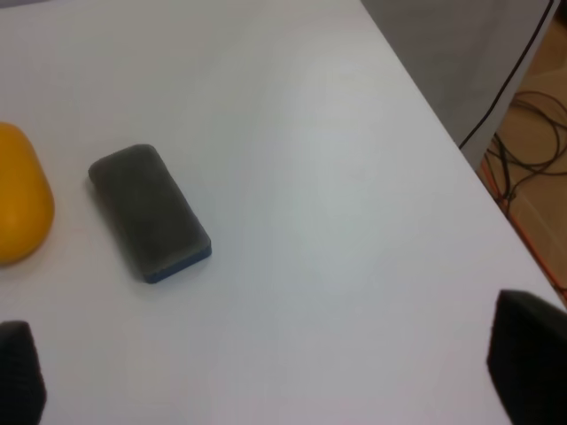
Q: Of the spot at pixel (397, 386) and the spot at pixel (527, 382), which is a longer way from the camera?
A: The spot at pixel (397, 386).
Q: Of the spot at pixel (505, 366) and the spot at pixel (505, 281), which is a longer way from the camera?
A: The spot at pixel (505, 281).
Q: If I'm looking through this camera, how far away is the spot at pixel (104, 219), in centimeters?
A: Around 38.3cm.
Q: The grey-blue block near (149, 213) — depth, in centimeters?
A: Around 35.6cm.
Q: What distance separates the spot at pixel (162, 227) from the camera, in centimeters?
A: Around 35.1cm.
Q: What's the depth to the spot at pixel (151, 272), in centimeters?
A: Around 33.6cm.
